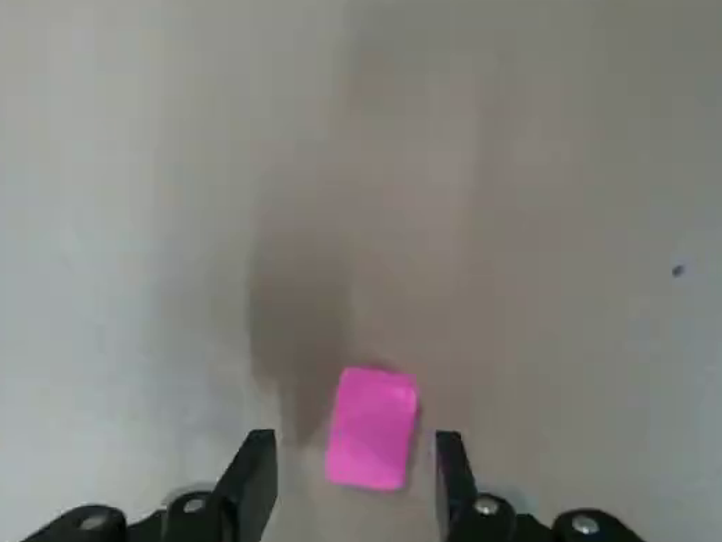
Tell me the horizontal and vertical moves to align the end effector with the pink rectangular block.
5 mm right / 13 mm up.
